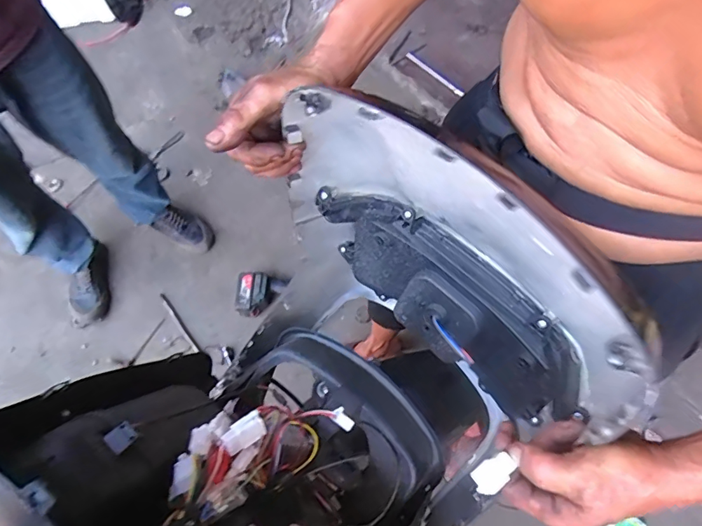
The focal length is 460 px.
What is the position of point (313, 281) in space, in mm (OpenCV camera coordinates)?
(-58, 29, 698)

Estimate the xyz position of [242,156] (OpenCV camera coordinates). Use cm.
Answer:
(-8.9, -8.8, 37.8)

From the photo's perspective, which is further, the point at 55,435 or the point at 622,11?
the point at 55,435

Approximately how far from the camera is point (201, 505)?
359 mm

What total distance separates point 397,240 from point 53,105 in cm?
66.6

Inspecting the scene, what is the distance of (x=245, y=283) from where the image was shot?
1.225 metres

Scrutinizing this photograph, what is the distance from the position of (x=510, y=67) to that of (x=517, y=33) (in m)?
0.032

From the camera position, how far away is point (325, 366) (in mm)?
633

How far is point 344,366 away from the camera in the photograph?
642 millimetres

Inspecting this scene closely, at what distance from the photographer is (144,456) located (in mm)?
389

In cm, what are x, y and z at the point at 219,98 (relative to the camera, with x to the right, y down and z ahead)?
(-44.5, -55.7, 155.4)

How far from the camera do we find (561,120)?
32.4 cm

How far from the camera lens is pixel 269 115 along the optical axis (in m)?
0.367

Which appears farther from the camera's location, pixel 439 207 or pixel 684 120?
pixel 439 207

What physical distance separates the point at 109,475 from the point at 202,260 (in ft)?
3.263

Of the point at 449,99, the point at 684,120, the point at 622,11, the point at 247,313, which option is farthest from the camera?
the point at 449,99

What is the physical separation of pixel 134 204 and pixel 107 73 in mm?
731

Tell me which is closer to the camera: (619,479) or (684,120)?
(684,120)

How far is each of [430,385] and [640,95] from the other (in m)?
0.592

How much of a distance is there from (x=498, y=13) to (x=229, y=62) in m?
0.953

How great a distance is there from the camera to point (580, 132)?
319 mm

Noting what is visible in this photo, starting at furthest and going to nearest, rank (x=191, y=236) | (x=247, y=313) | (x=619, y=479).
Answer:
(x=191, y=236) → (x=247, y=313) → (x=619, y=479)

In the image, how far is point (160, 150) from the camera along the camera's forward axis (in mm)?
1492
